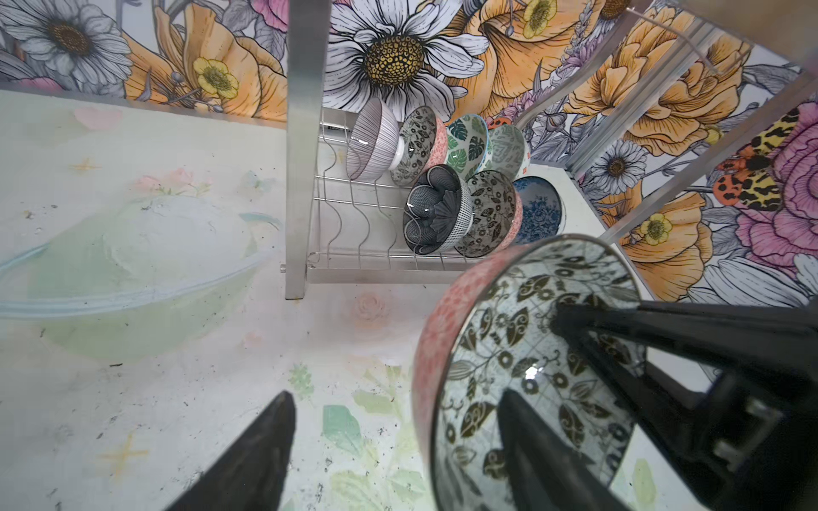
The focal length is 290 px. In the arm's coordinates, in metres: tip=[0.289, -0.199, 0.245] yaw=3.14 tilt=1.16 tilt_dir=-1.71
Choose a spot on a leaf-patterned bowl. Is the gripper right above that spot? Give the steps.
Leaf-patterned bowl: pixel (490, 346)
Spot straight below the gripper: (320, 465)
Offset right in the image ≈ 0.063 m
Offset up in the image ≈ 0.037 m
Image right, in the arm's axes = (cos(yaw), sin(yaw)) = (cos(3.14), sin(3.14)) = (-1.000, 0.002)
Image up, in the arm's axes = (-sin(yaw), cos(yaw)) = (-0.002, -1.000)
Move = offset right · image right + offset up · image up = 0.063 · (-1.000, 0.002) + 0.037 · (-0.002, -1.000) = (-0.063, -0.037) m
Target = tip + move = (0.289, -0.199) + (-0.063, -0.037) = (0.226, -0.236) m
Distance to move = √((-0.063)² + (-0.037)²) = 0.073 m
Lined up (within 0.02 m)? 0.073 ≥ 0.02, so no
